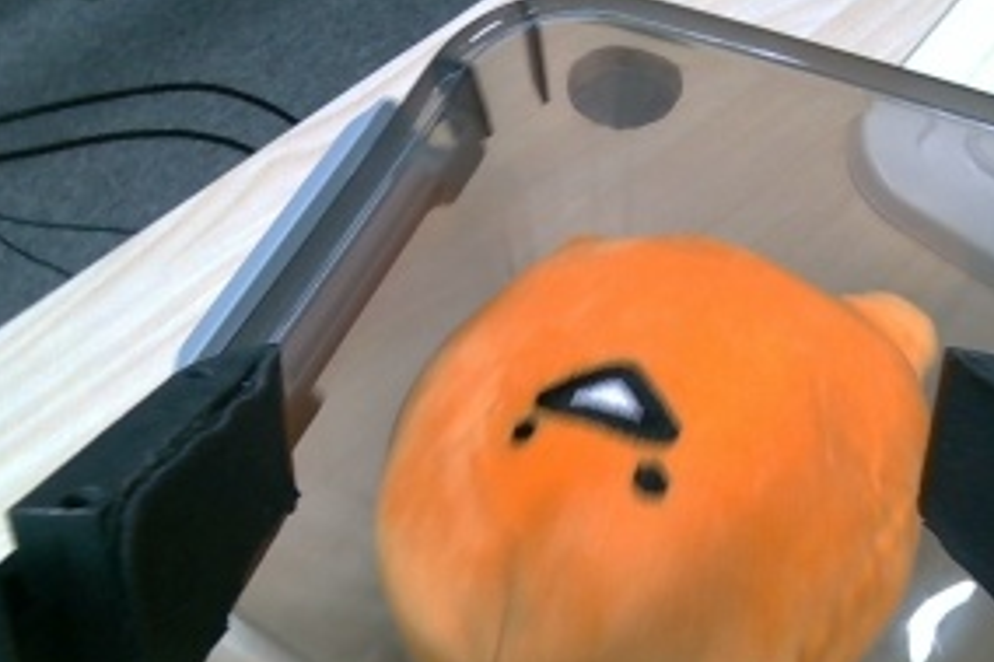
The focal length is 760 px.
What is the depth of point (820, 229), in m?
0.293
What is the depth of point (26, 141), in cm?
120.3
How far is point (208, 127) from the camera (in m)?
1.190
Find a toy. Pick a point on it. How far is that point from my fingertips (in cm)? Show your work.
Where the fingertips would meet: pixel (603, 397), depth ≈ 11.4 cm
Toy: pixel (656, 506), depth ≈ 13.1 cm
Ahead = object depth - fingertip depth = 13.1 - 11.4 = 1.7 cm
Right of the fingertips ≈ 1.1 cm
Down from the fingertips ≈ 2.0 cm
Total distance = √(ahead² + right² + down²) = √(1.7² + 1.1² + 2.0²) = 2.8 cm
